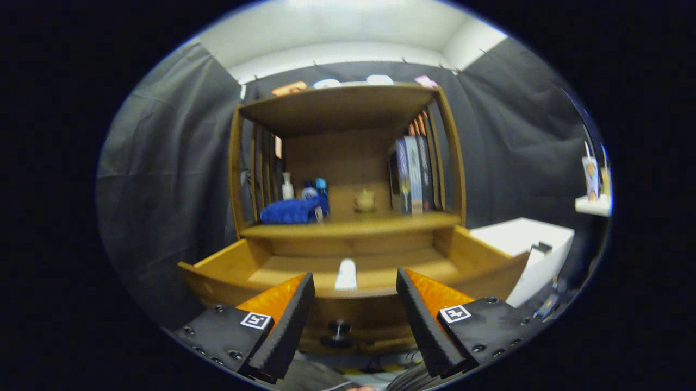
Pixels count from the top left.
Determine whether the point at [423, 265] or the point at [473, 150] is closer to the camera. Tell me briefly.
Going with the point at [423, 265].
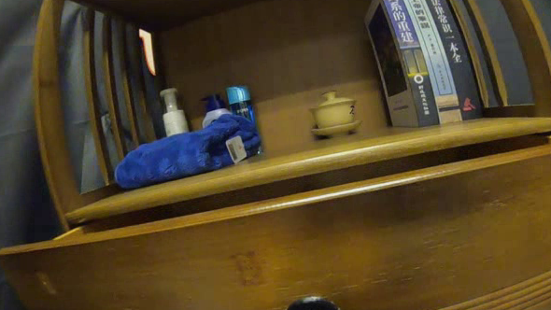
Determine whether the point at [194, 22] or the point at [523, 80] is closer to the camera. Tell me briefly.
Going with the point at [523, 80].
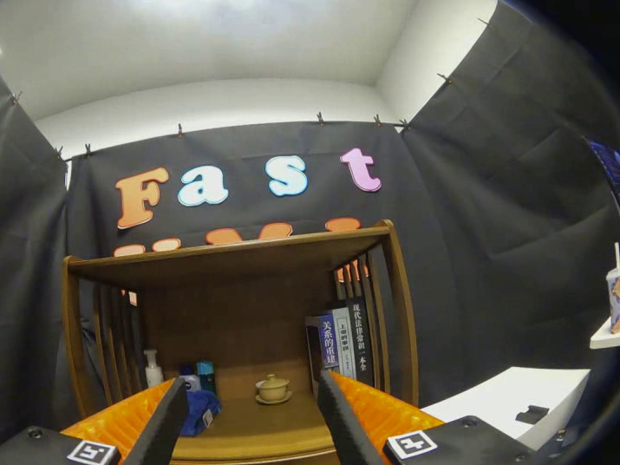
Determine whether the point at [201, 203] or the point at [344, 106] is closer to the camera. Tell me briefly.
Going with the point at [201, 203].
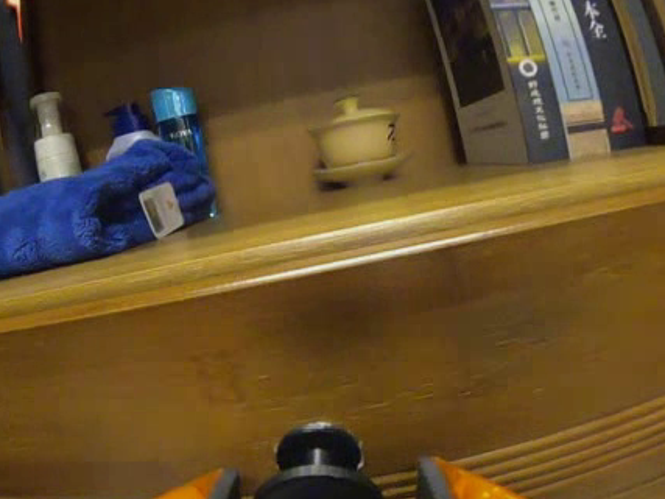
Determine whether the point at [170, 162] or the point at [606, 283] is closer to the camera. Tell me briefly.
Going with the point at [606, 283].
